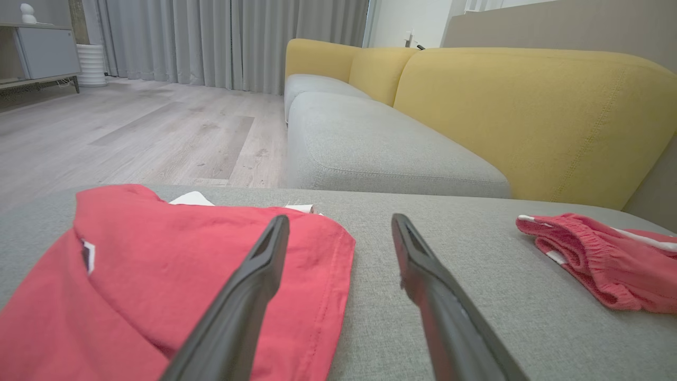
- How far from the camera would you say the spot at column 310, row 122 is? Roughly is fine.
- The camera is 82 cm from the spot at column 310, row 122.
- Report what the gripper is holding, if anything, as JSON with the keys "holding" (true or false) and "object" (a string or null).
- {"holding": false, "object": null}
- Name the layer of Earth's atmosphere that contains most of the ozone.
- The stratosphere
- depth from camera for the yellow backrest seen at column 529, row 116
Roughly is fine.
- That's 70 cm.
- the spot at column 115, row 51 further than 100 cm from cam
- yep
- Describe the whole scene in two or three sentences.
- A gripper with two dark fingers is over a grey sofa seat in a room with a light wood-look floor. Red fabric items with white details lie on the seat, one spread out on the left and one folded on the right. Behind them are more grey seats with yellow backrests, grey curtains, and part of a cabinet on the left.
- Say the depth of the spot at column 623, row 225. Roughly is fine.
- 42 cm.
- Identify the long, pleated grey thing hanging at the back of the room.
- It is a curtain.
